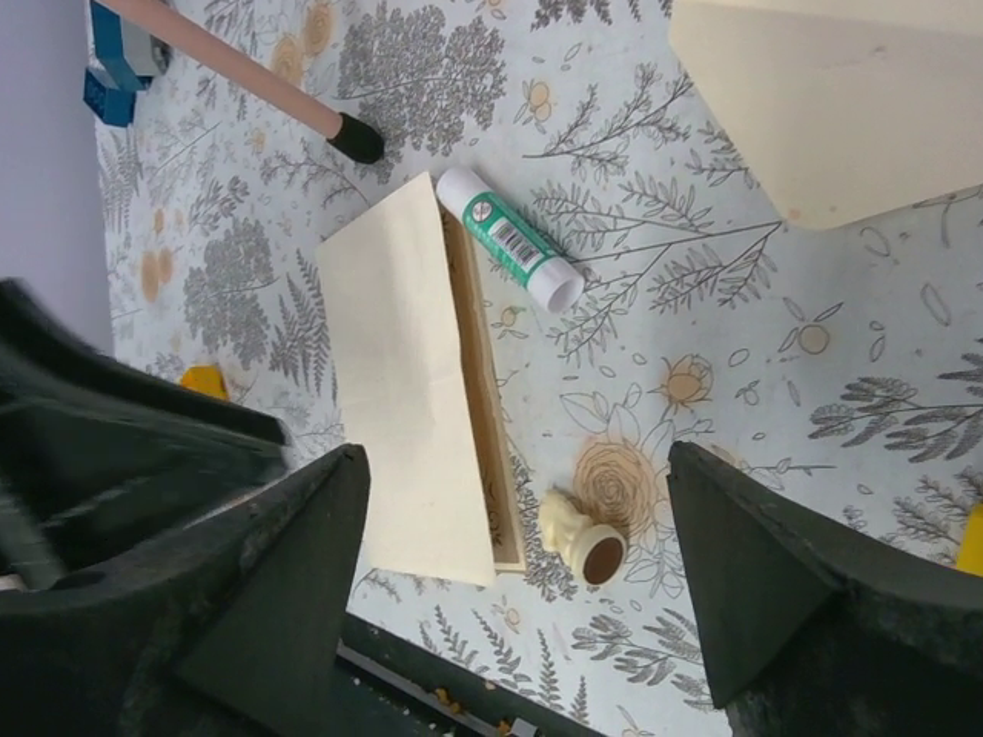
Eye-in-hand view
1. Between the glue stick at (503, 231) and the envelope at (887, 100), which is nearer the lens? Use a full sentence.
Between the envelope at (887, 100) and the glue stick at (503, 231), the one that comes first in depth is the envelope.
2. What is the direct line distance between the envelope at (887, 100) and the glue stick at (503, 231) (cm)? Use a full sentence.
The distance of the envelope at (887, 100) from the glue stick at (503, 231) is about 14 cm.
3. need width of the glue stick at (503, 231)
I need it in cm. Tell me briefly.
The glue stick at (503, 231) measures 2 cm across.
